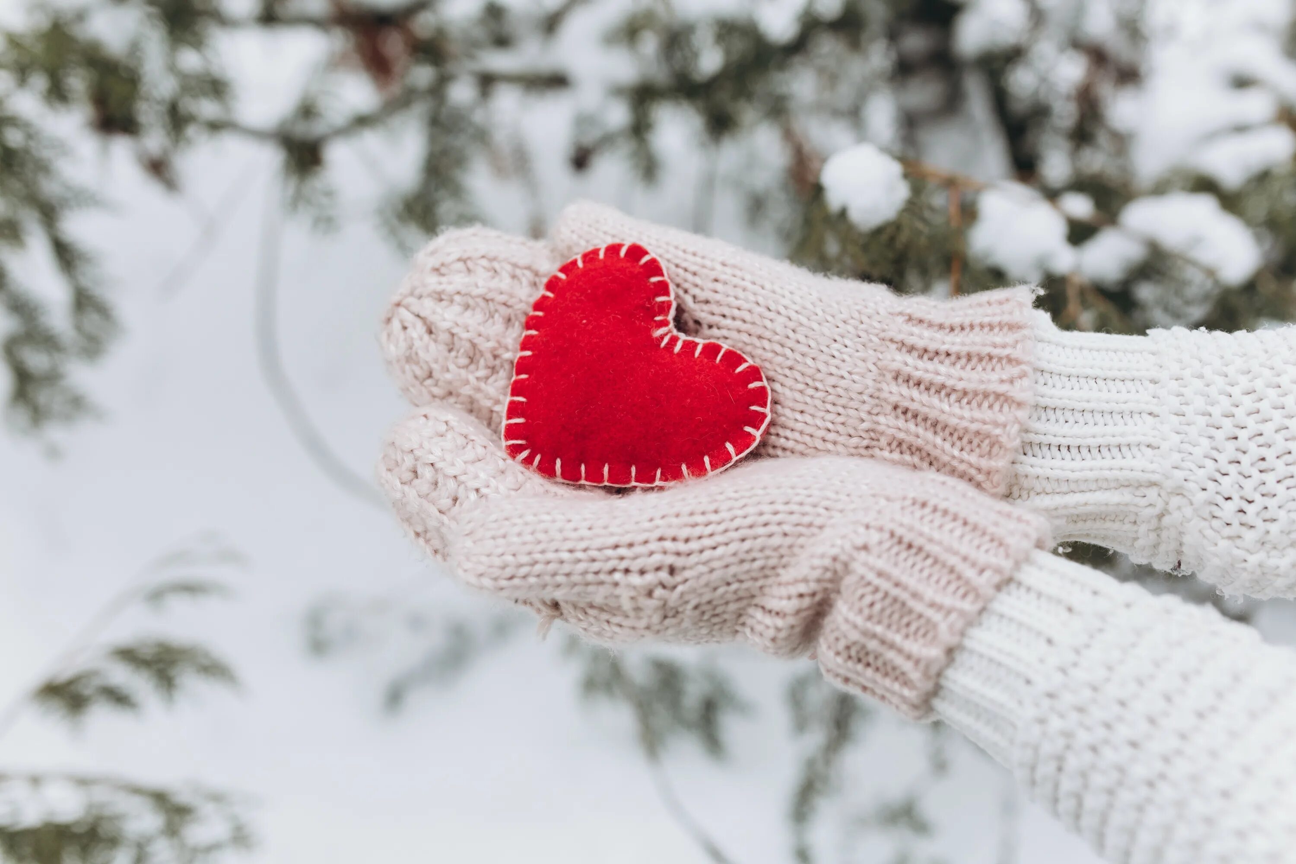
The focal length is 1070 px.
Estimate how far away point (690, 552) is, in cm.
36.8
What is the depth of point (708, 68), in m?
0.640
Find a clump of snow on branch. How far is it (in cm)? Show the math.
Position in the image: (1196, 232)
Edge pixels: (1130, 202), (1260, 262)
Size in pixels = sqrt((1260 - 1130)^2 + (262 - 202)^2) = 143 px
True size: about 7.4 cm
Distance from the camera = focal length * true size / size in pixels = 1070 * 7.4 / 143 = 55.4 cm
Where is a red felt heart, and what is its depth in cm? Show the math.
Position in the image: (626, 381)
Edge pixels: (528, 322), (748, 451)
Size in pixels = sqrt((748 - 528)^2 + (451 - 322)^2) = 255 px
True size: about 9.8 cm
Distance from the camera = focal length * true size / size in pixels = 1070 * 9.8 / 255 = 41.1 cm
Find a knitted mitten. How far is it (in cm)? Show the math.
Position in the image: (722, 552)
Edge pixels: (390, 495), (997, 588)
Size in pixels = sqrt((997 - 390)^2 + (588 - 495)^2) = 614 px
True size: about 21.3 cm
Distance from the camera = focal length * true size / size in pixels = 1070 * 21.3 / 614 = 37.1 cm
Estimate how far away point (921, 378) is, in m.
0.404
